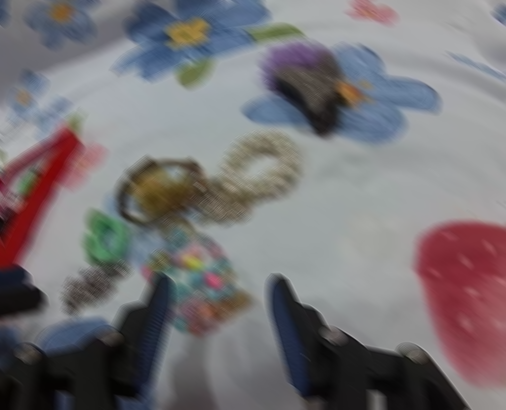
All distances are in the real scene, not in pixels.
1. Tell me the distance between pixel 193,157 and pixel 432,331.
218 mm
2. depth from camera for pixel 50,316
172 mm
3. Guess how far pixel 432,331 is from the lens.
107 mm
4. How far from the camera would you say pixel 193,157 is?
241 mm
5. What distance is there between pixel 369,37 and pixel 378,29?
37 mm
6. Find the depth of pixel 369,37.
305 mm
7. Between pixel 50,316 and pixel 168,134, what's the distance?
206 mm
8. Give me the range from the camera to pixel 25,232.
242 mm
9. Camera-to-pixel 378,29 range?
316 mm
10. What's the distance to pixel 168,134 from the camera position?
274 mm
